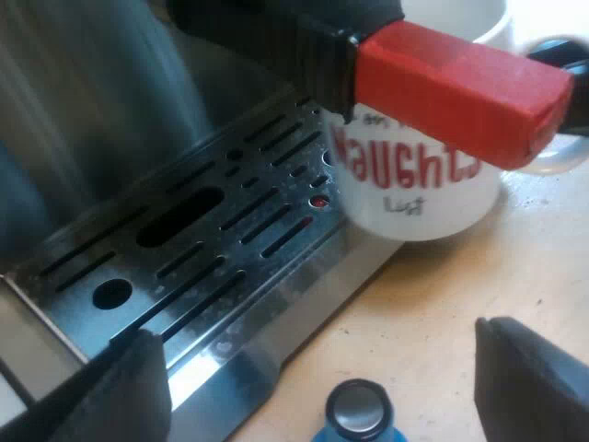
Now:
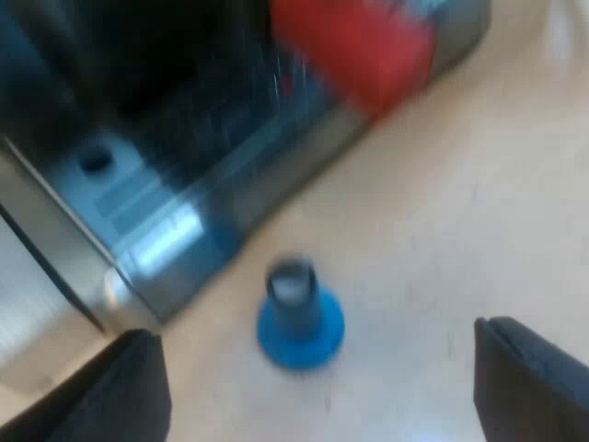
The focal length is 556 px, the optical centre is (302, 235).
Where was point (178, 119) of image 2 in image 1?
[205, 244]
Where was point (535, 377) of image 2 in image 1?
on the gripper
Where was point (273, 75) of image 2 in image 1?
[306, 194]
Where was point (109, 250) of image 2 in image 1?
hidden
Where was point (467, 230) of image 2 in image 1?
hidden
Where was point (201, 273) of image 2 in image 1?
[236, 423]
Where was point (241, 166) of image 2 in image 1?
[280, 289]
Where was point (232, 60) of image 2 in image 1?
[260, 183]
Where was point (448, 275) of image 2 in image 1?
hidden
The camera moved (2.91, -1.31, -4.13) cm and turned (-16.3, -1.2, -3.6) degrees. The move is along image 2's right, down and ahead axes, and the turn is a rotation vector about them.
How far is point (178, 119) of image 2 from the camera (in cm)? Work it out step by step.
In image 1: (205, 244)
Lens distortion: small
Without the rotation = (205, 244) rotated by (16.3, 1.2, 3.6) degrees = (218, 76)
Shift in y = 76 - 119 = -43 px
Pixels from centre = 76 - 235 = -159 px
Depth = (focal length * move down - pixels from centre * move ahead) / shift = (556 * (-1.31) - (-159) * (-4.13)) / (-43) = (-728.36 - 656.67) / (-43) = -1385.03 / (-43) = 32.2 cm
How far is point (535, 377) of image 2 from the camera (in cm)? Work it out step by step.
In image 1: it moves with the camera, so can't triangulate
Estimated depth ~ 9.1 cm
